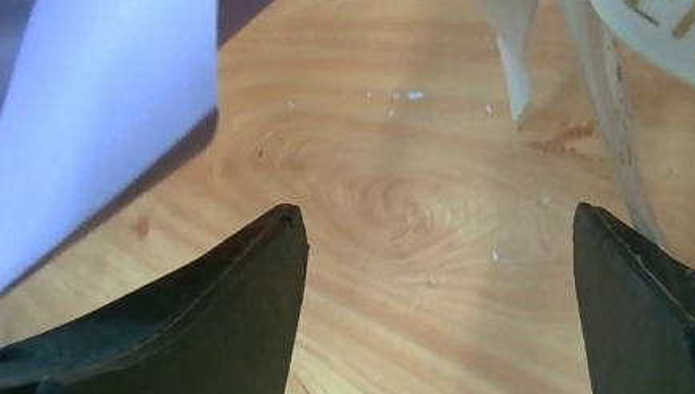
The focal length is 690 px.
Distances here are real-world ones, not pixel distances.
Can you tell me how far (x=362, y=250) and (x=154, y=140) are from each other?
20.0 cm

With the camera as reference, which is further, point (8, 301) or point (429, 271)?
point (8, 301)

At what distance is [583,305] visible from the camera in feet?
0.43

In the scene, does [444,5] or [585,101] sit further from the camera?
[444,5]

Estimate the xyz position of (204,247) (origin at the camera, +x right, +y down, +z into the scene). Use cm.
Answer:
(-6.8, 2.4, 35.0)

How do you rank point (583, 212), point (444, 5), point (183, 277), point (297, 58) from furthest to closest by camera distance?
1. point (297, 58)
2. point (444, 5)
3. point (583, 212)
4. point (183, 277)

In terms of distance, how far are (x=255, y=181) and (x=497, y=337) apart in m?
0.16

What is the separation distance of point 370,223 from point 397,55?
0.235 ft

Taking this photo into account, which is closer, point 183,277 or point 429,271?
point 183,277

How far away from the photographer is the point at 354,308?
26.6cm

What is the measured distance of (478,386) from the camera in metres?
0.22

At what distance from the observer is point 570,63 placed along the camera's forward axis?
0.723 feet

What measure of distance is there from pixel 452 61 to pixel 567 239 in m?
0.09

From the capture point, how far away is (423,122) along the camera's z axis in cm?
26.4

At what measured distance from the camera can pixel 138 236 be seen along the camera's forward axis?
0.40 meters

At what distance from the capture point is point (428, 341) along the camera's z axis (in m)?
0.24

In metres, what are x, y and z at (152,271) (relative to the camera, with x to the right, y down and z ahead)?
(-0.099, 0.038, 0.379)

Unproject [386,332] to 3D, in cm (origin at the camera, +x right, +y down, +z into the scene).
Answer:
(1.5, 4.8, 25.1)

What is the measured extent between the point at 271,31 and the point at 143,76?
11.79 inches

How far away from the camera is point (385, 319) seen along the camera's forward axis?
25.2cm

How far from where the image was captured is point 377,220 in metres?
0.27

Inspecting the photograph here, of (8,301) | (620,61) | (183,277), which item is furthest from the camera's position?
(8,301)
